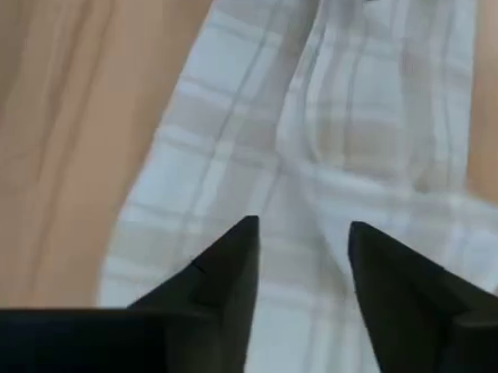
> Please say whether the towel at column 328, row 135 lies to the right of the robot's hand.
yep
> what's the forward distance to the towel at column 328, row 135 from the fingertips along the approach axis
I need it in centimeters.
Roughly 13.6 centimeters ahead of the tips.
